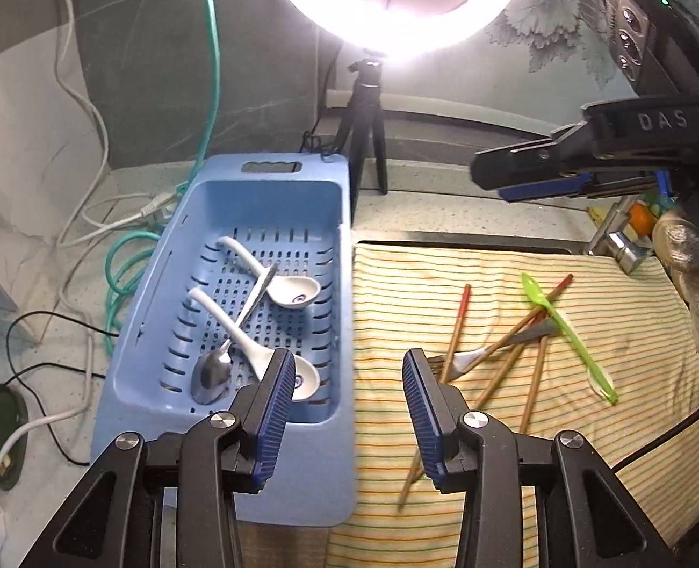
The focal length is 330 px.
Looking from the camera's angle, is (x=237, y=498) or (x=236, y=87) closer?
(x=237, y=498)

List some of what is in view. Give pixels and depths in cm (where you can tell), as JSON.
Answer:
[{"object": "striped cloth", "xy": [531, 528]}, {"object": "blue slotted basket", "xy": [310, 461], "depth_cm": 17.6}, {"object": "green plastic spoon", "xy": [570, 339], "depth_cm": 28.5}, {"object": "metal spoon", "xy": [211, 377], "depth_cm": 27.4}, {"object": "black tripod", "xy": [366, 130], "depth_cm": 35.6}, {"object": "white-handled fork", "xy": [463, 361], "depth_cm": 27.5}]

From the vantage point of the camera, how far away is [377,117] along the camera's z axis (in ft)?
1.217

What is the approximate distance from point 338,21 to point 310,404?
35.5 cm

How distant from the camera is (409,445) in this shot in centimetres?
22.5

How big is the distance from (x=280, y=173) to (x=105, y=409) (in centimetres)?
30.1

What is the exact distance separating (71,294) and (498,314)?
0.521 meters

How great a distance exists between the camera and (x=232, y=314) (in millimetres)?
323

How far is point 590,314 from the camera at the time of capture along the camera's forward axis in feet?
1.023

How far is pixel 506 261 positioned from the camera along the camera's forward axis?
35.5 cm

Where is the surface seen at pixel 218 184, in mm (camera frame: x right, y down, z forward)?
(-152, -114, 350)

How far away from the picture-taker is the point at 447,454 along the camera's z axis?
0.068 meters

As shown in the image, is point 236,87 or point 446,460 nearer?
point 446,460

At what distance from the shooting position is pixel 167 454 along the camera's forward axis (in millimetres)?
67

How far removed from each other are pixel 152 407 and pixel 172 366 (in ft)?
0.307

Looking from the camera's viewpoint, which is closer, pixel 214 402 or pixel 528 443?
pixel 528 443

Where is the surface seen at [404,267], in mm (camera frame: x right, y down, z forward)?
(57, -17, 342)

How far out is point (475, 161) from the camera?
0.145 m
